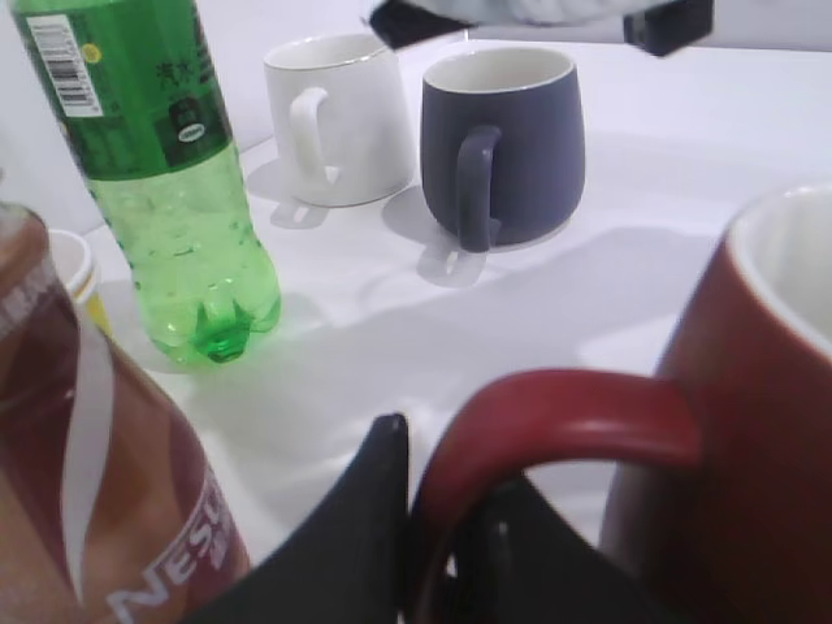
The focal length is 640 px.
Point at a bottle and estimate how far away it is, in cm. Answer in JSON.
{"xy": [125, 68], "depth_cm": 22.0}
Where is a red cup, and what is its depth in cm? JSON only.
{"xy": [718, 519], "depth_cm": 7.4}
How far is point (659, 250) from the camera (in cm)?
32.7
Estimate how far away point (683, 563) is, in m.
0.082
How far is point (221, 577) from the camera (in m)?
0.155
